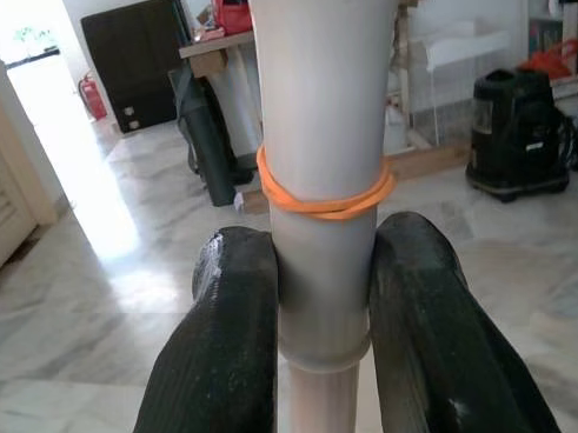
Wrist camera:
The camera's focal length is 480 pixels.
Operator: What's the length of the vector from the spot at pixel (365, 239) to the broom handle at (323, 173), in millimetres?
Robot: 17 millimetres
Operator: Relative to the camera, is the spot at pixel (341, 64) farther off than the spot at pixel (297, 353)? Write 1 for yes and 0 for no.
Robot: 0
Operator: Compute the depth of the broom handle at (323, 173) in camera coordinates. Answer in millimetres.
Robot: 77 millimetres
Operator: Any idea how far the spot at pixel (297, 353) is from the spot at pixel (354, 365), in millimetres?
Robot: 15 millimetres
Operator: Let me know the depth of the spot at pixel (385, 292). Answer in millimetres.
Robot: 81 millimetres
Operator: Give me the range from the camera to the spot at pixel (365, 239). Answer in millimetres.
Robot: 87 millimetres
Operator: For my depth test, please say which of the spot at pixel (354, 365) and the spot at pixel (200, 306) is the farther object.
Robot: the spot at pixel (354, 365)
